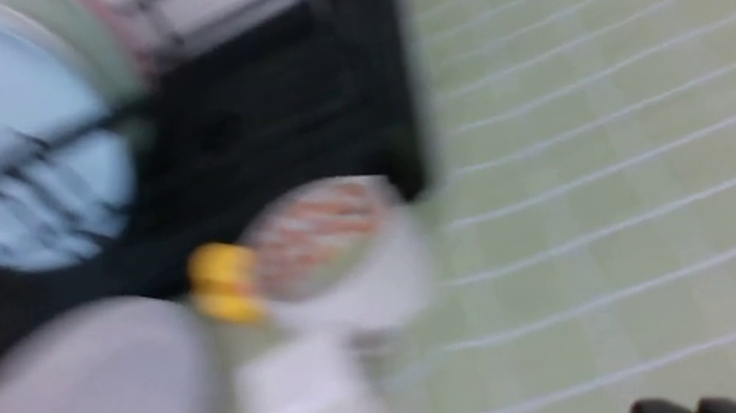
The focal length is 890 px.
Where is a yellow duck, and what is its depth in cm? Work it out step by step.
Position in the image: (220, 266)
Edge pixels: (219, 244), (231, 321)
Size in the image = sqrt((231 - 219)^2 + (321 - 244)^2) = 78 px
True size ≈ 4.3 cm
Distance = focal length * true size / size in the image = 890 * 4.3 / 78 = 49.1 cm
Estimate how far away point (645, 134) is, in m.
0.425
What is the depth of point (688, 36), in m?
0.457
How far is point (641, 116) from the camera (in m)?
0.434
